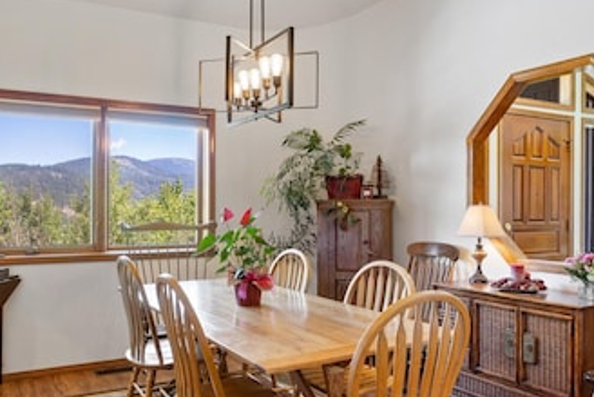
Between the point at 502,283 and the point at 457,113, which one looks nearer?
the point at 502,283

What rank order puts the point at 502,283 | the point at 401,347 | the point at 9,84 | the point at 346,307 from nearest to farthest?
the point at 401,347 → the point at 346,307 → the point at 502,283 → the point at 9,84

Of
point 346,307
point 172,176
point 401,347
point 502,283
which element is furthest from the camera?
point 172,176

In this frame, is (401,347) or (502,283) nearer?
(401,347)

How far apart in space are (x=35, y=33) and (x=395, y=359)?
380cm

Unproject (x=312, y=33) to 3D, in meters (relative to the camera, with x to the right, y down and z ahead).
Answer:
(0.14, -1.58, 5.35)

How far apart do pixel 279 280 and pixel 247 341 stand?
167cm

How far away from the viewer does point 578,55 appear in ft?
11.1

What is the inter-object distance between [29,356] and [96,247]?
97cm

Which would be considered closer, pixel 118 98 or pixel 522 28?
pixel 522 28

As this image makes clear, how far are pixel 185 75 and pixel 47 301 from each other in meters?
2.21

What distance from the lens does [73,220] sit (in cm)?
436

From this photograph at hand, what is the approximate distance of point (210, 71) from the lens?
16.0 feet

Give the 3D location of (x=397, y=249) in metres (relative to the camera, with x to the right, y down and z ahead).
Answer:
(0.85, 0.44, 4.73)

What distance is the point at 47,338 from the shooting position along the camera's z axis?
4.10 metres

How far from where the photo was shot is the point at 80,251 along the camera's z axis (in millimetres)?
4355

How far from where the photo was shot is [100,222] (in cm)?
442

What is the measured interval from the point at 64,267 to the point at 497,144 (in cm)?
338

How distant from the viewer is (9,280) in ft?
12.2

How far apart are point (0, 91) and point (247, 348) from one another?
3.17 metres

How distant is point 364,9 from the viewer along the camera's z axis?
202 inches

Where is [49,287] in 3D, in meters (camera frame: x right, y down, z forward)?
(-1.93, 0.69, 4.14)

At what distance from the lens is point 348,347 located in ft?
6.73
